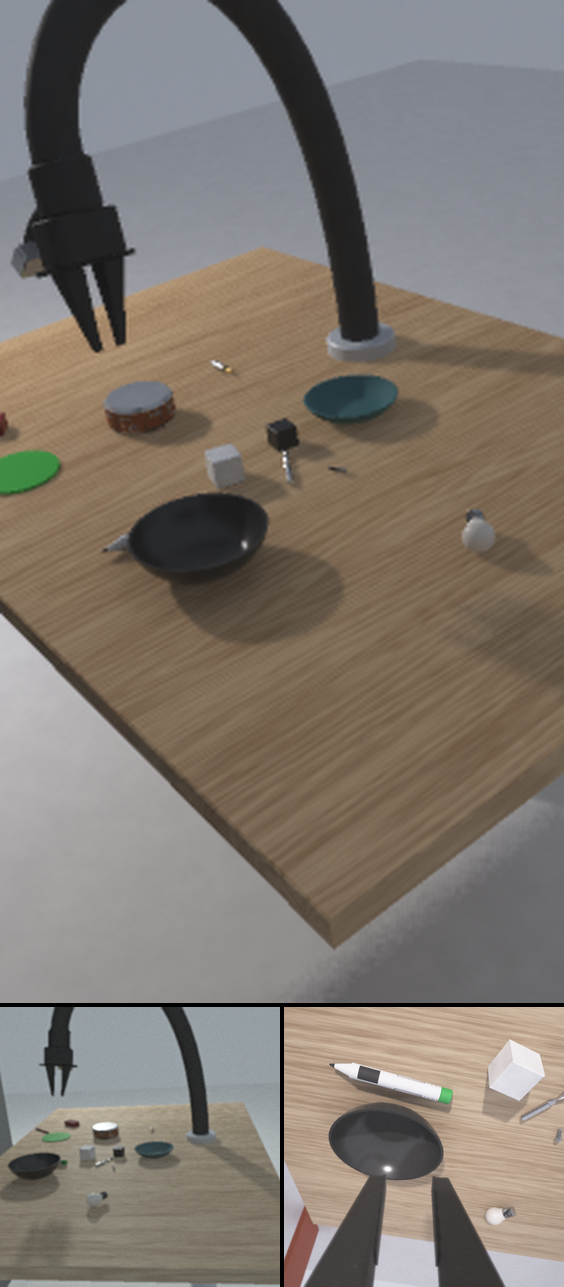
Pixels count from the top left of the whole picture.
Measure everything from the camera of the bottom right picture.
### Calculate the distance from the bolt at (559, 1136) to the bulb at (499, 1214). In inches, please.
roughly 7.7 in

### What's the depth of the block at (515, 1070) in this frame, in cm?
24.1 cm from the camera.

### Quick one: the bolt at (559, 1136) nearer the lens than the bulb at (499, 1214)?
yep

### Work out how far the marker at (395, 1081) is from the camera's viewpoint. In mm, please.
Roughly 286 mm.

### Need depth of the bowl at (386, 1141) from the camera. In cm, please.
38.0 cm or so.

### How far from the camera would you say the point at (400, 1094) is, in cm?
The camera is 31.7 cm from the point at (400, 1094).

